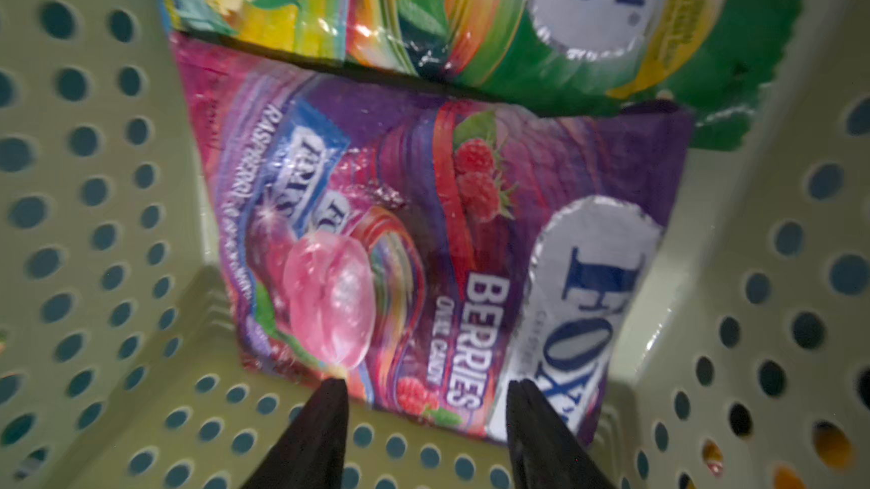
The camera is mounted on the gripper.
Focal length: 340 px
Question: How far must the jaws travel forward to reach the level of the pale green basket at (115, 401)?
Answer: That'd be 0.7 in.

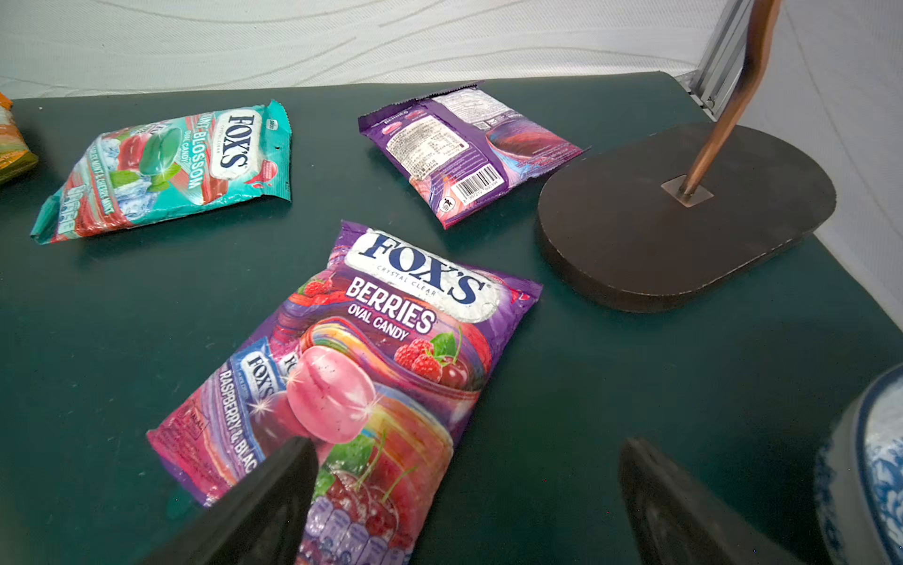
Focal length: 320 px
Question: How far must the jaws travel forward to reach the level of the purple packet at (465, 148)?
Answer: That'd be 8.8 in.

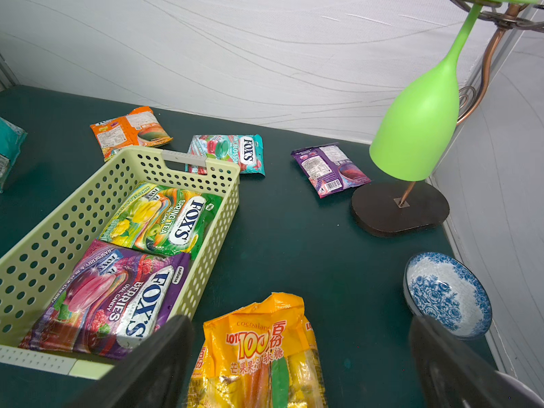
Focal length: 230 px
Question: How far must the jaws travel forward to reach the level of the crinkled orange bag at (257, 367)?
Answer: That'd be 3.2 in.

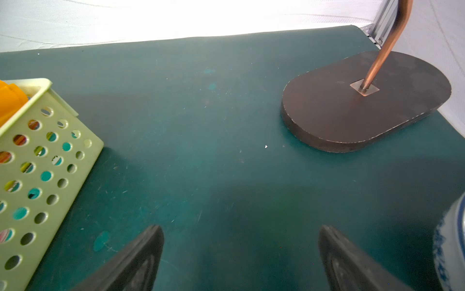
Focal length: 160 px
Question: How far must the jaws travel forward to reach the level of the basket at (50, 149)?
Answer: That'd be 2.5 in.

